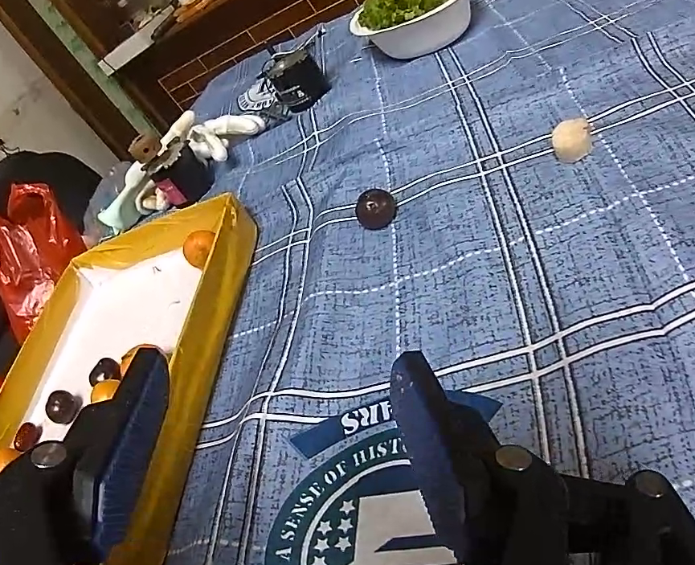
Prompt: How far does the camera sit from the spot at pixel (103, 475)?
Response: It's roughly 68 mm from the lens.

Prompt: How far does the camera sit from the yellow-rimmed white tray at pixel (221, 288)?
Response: It's roughly 342 mm from the lens.

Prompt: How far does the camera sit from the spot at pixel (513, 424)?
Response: It's roughly 203 mm from the lens.

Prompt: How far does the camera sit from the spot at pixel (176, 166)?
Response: It's roughly 489 mm from the lens.

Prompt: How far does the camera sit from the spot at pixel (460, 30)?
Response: It's roughly 452 mm from the lens.

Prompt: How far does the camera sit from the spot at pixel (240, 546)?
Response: It's roughly 208 mm from the lens.

